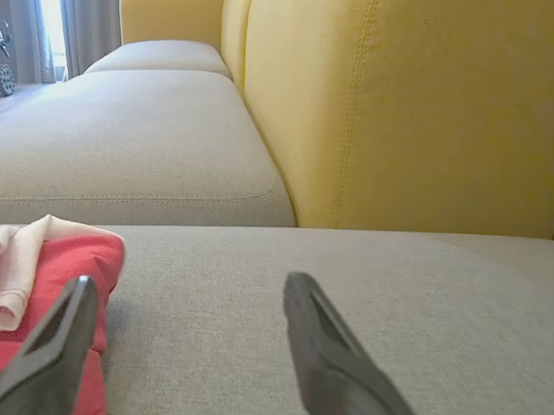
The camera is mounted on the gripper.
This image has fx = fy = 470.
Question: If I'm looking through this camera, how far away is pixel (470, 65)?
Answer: I'd estimate 21.5 inches.

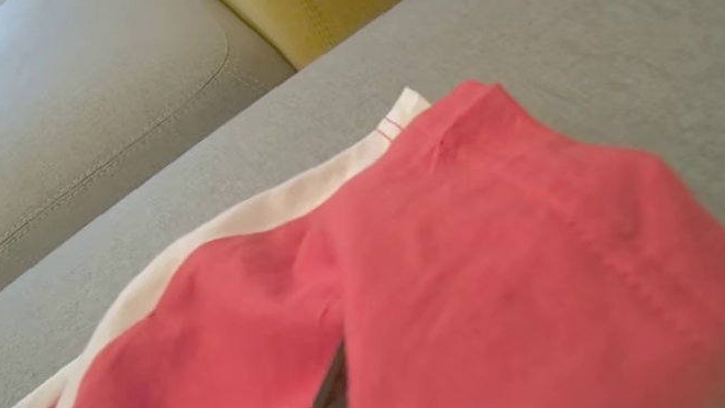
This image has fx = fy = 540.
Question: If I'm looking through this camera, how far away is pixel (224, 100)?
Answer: I'd estimate 19.5 inches.

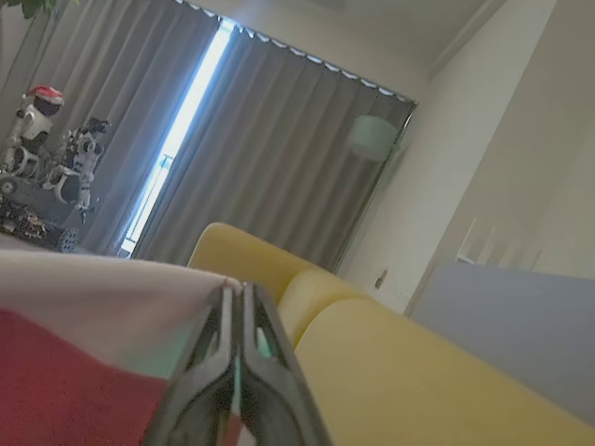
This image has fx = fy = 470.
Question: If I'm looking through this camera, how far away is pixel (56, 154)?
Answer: I'd estimate 126.6 inches.

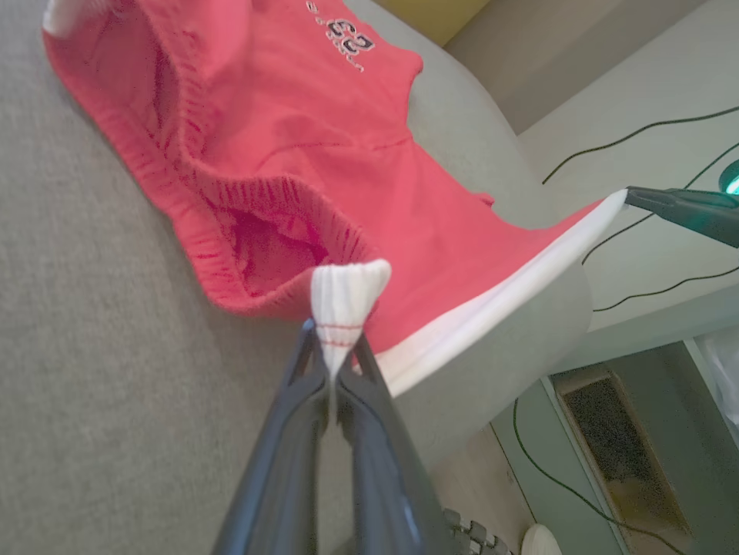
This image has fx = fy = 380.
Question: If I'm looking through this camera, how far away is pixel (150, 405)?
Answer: I'd estimate 4.9 inches.

